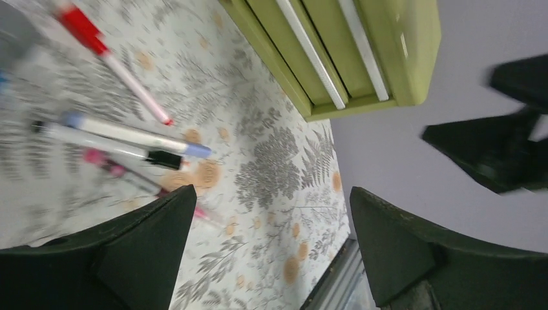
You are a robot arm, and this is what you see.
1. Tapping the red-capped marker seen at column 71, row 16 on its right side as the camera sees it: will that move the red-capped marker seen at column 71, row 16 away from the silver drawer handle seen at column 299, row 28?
Yes.
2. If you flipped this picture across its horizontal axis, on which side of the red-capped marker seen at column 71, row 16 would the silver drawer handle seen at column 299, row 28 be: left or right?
Right.
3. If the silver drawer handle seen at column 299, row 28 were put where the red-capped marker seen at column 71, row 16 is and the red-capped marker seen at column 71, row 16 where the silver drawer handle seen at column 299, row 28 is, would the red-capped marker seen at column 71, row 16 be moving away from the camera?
Yes.
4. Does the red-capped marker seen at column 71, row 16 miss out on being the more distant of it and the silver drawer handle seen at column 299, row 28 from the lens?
Yes.
